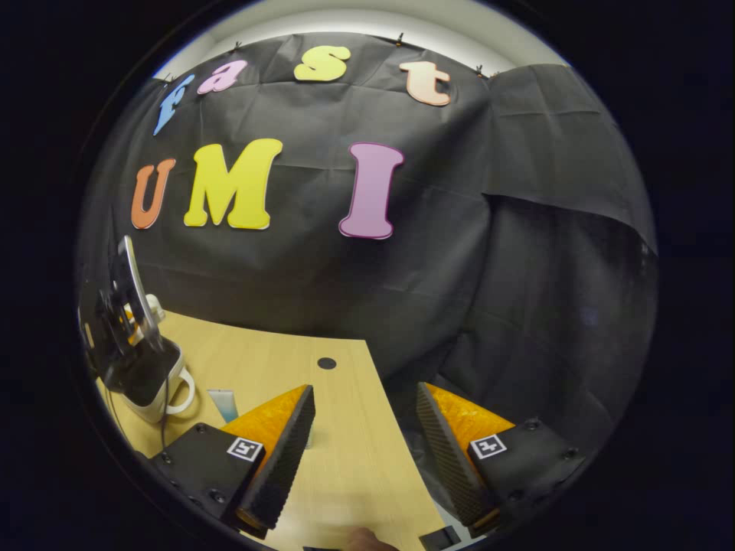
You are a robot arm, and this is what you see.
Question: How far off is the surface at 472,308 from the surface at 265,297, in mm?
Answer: Roughly 734 millimetres.

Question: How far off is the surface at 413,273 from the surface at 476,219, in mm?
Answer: Roughly 327 millimetres.

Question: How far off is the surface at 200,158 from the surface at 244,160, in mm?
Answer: Roughly 175 millimetres.

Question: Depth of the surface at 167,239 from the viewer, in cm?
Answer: It's roughly 62.5 centimetres from the lens.

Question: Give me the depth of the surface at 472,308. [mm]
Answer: I'd estimate 889 millimetres.

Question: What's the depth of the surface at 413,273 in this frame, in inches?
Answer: I'd estimate 31.9 inches.

